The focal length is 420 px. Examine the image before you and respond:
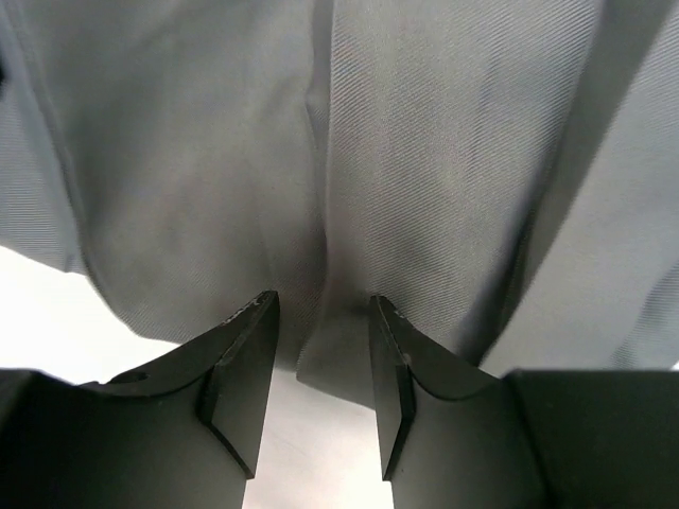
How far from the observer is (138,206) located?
17.6 centimetres

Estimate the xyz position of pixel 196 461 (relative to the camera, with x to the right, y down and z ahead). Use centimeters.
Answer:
(-2.3, 3.2, 6.5)

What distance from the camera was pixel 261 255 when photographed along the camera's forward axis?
17.1 centimetres

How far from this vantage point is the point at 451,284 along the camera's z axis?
0.143 metres

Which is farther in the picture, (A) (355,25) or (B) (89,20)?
(B) (89,20)

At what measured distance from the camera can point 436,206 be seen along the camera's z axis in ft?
0.441

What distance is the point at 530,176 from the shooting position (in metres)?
0.132

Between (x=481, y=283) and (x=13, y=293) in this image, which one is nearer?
(x=481, y=283)

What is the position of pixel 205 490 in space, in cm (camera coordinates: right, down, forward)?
(-2.7, 4.5, 8.1)

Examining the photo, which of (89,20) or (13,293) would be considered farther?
(13,293)

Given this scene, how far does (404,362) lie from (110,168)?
0.496ft

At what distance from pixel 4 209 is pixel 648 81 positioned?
0.232m

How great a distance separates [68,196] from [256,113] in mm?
93

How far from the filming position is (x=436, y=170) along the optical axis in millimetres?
130

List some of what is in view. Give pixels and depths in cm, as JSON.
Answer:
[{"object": "clothing", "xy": [424, 159], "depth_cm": 12.9}]

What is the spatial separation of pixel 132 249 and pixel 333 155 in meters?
0.106

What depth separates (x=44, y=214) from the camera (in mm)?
176

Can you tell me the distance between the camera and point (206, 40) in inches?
5.79
